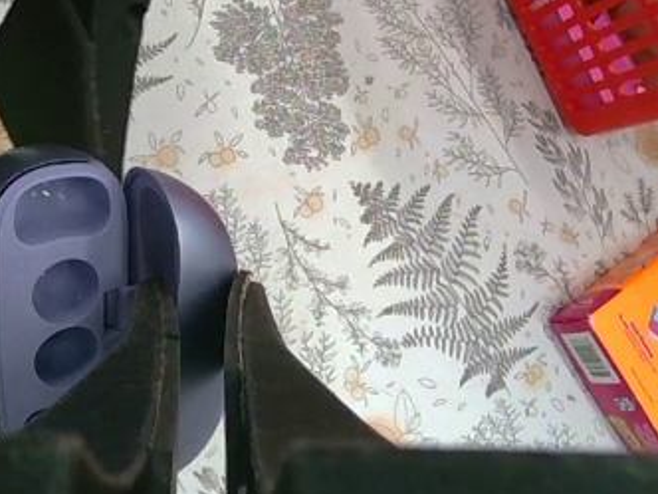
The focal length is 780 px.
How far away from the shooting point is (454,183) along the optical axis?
51.9 centimetres

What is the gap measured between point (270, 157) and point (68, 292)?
1.106 ft

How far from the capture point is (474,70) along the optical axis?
1.762 feet

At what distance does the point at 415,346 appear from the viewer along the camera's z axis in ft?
1.620

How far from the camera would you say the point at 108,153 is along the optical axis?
0.190 m

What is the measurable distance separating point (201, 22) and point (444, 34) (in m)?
0.168

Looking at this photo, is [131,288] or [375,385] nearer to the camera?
[131,288]

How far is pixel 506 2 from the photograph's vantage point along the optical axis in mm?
554

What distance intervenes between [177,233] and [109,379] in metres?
0.044

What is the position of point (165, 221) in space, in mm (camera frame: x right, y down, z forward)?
(-29, -5, 137)

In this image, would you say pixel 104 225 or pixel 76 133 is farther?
pixel 76 133

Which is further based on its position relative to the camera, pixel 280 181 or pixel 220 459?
pixel 280 181

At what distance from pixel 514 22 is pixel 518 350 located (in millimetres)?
223

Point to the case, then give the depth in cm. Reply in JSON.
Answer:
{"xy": [56, 288], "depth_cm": 14.3}

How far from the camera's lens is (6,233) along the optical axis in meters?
0.130

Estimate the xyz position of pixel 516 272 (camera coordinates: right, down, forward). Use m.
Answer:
(0.119, 0.016, 0.526)

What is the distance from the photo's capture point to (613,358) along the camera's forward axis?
49.2 cm

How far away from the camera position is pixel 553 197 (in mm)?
545
